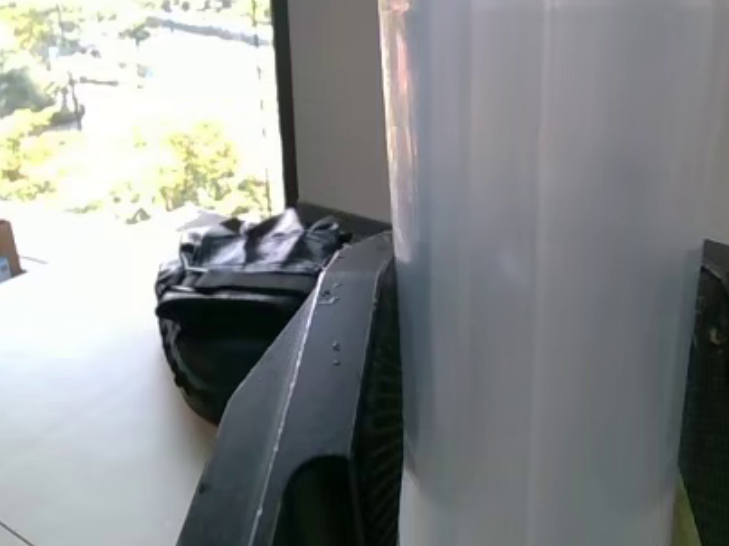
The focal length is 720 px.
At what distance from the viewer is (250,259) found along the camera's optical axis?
0.594m

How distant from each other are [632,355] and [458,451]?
23 millimetres

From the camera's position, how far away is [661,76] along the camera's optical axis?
6.4 cm

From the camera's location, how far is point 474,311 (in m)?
0.076

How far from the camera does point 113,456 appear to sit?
1.631 ft

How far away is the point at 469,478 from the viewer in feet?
0.278

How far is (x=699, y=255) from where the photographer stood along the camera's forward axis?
0.249ft

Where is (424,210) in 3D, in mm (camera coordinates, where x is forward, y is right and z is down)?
(75, 6, -7)

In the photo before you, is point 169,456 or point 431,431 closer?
point 431,431

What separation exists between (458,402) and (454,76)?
0.036 metres

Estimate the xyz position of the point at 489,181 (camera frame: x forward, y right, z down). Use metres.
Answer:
(0.070, 0.012, -0.009)

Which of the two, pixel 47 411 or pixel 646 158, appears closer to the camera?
pixel 646 158

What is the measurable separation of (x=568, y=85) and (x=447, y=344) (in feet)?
0.101

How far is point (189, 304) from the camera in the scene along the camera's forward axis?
20.12 inches

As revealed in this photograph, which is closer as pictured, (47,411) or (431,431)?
(431,431)

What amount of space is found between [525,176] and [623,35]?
0.016m

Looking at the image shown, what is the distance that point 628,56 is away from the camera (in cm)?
6.3

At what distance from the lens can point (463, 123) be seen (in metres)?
0.069

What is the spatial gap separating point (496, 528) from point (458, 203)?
0.041 metres

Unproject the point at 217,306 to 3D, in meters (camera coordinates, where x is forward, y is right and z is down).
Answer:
(0.512, -0.102, 0.023)
